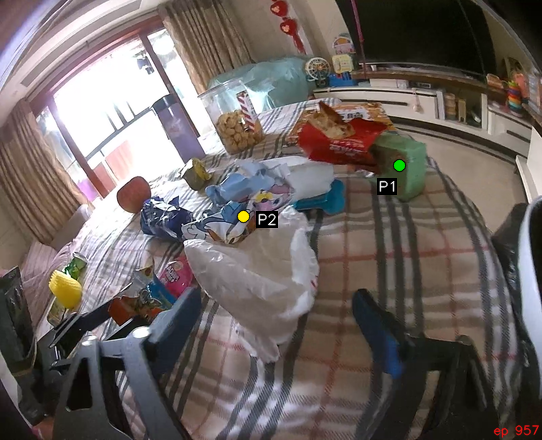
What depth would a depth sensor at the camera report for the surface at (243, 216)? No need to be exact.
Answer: 12 cm
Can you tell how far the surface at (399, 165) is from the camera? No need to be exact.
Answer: 14 cm
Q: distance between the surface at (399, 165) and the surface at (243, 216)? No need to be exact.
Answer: 13 cm
